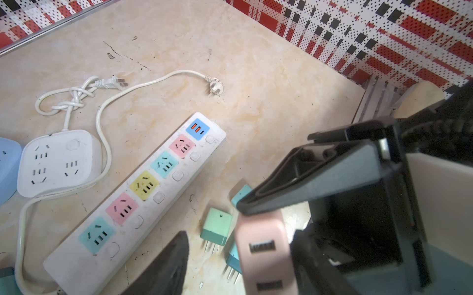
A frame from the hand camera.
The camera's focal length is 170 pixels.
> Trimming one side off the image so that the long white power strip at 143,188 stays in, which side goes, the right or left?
right
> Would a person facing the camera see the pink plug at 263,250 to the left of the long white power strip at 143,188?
yes
